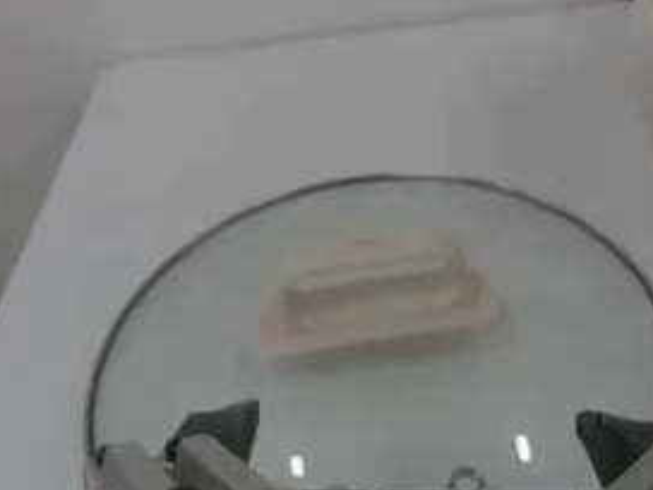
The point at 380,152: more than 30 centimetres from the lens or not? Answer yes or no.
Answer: yes
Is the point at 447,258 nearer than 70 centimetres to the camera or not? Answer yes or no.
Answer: yes
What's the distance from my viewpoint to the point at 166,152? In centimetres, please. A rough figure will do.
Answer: 55 centimetres from the camera.
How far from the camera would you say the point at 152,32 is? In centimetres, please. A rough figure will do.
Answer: I'd say 65 centimetres.
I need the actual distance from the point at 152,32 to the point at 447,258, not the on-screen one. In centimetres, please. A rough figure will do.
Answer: Around 41 centimetres, point to point.
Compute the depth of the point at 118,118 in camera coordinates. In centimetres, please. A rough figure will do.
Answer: Maybe 60 centimetres.
